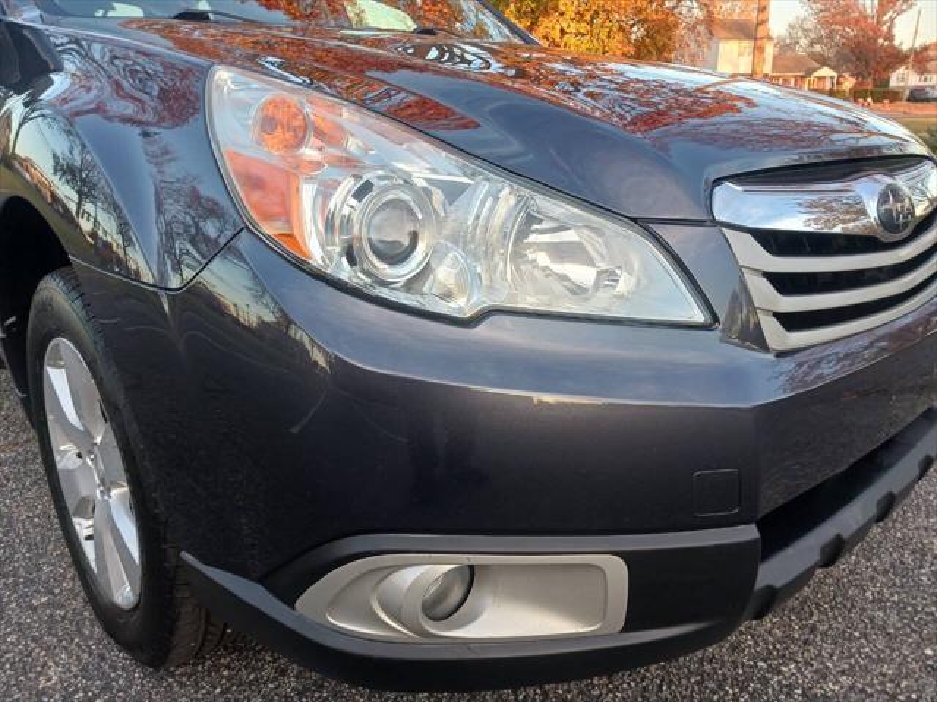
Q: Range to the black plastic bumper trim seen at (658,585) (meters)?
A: 1.59 m
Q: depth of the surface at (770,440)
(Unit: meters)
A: 1.60 m
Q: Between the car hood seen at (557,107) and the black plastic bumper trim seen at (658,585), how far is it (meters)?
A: 0.65 m
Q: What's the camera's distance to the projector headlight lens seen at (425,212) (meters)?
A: 1.57 m
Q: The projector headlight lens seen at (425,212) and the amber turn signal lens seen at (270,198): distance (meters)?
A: 0.19 m
